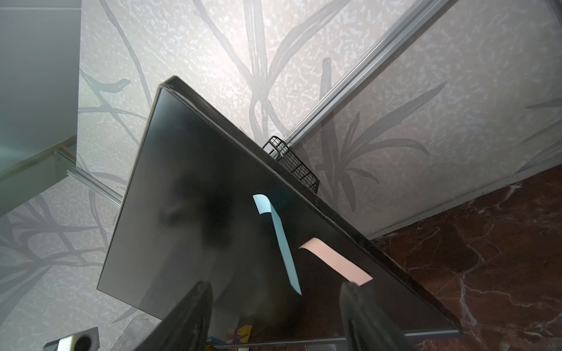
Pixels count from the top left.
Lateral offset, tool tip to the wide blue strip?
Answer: Left by 1.0 centimeters.
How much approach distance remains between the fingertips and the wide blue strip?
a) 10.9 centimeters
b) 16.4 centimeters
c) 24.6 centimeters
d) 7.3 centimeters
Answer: d
